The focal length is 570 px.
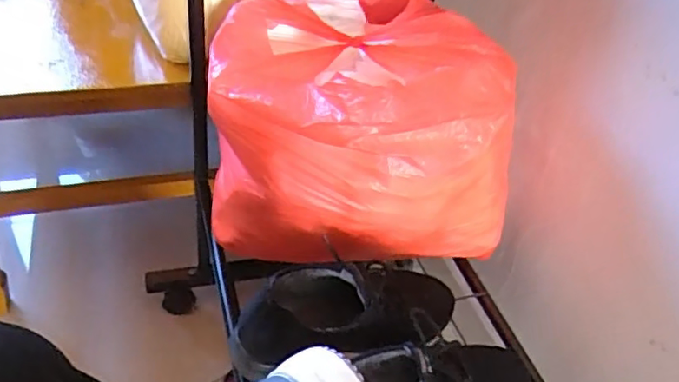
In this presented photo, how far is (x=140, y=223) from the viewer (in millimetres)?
1128

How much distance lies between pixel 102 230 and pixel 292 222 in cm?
67.0

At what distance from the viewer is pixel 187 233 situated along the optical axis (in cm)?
112.2

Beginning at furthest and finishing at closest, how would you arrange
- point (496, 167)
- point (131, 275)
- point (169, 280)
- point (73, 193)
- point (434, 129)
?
point (131, 275) > point (169, 280) > point (73, 193) > point (496, 167) > point (434, 129)

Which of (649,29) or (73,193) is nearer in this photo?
(649,29)

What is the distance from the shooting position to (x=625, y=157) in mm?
593

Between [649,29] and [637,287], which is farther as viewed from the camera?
[637,287]

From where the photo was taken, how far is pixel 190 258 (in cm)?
112.3

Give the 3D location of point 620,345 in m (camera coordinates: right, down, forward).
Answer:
(0.300, 0.166, 0.611)

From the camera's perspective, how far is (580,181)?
66.3 cm

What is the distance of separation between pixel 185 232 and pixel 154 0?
53.0 centimetres

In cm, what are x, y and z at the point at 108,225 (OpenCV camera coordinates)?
(-45.6, 6.8, 113.1)

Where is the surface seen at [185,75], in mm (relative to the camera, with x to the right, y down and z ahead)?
(-199, -150, 743)

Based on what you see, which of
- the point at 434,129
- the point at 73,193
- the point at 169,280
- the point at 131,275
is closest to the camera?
the point at 434,129

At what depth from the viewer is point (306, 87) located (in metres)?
0.557

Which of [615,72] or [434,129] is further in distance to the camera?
[615,72]

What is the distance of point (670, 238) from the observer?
21.97 inches

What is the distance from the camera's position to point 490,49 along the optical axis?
1.993ft

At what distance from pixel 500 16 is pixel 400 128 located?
0.340 m

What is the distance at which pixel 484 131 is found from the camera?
55.7 centimetres

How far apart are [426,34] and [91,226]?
81.1cm

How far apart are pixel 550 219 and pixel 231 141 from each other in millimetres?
411

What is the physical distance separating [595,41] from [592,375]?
1.216 ft
